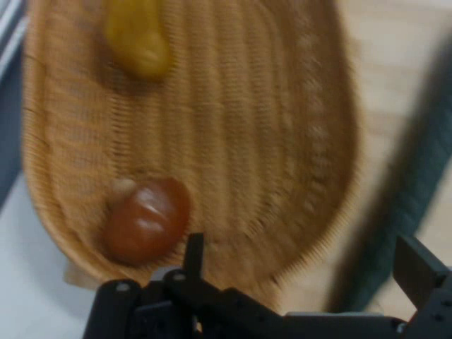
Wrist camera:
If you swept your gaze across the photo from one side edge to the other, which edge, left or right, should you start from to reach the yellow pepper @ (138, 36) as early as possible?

left

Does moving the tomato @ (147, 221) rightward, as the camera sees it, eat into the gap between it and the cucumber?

yes

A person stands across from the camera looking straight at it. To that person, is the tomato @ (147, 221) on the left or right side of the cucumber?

right

